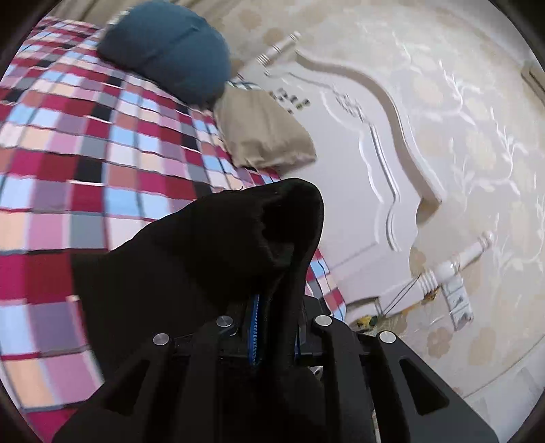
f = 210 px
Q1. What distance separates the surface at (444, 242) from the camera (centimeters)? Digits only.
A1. 57.0

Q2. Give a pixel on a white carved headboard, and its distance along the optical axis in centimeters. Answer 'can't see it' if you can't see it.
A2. (358, 177), 73.1 cm

